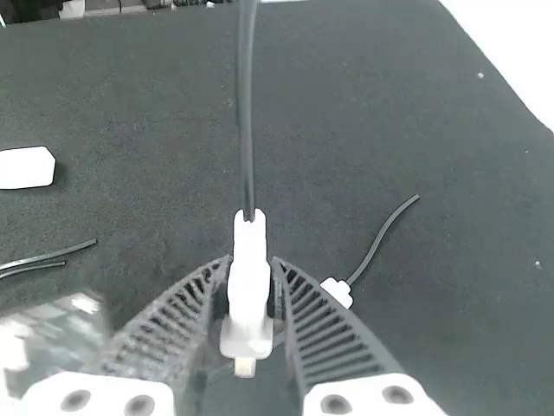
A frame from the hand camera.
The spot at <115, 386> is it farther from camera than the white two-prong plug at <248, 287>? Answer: No.
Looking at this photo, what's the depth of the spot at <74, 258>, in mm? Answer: Its depth is about 312 millimeters.
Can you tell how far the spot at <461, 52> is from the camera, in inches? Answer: I'd estimate 18.8 inches.
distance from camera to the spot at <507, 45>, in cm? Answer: Approximately 49.4 centimeters.
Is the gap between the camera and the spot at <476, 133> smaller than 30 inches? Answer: Yes.
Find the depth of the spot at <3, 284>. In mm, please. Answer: Roughly 297 millimeters.
